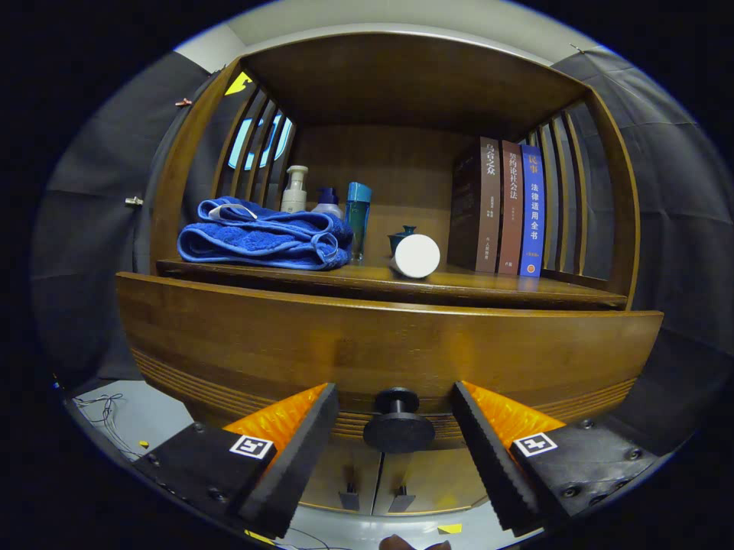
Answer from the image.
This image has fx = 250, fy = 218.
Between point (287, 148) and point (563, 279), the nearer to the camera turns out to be point (563, 279).
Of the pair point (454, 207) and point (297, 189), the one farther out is point (454, 207).
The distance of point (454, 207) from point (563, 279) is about 0.27 m.
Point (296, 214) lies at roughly 0.25 m from the camera.
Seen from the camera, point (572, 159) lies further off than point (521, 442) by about 0.20 m.
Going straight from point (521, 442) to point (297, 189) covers 0.46 m.
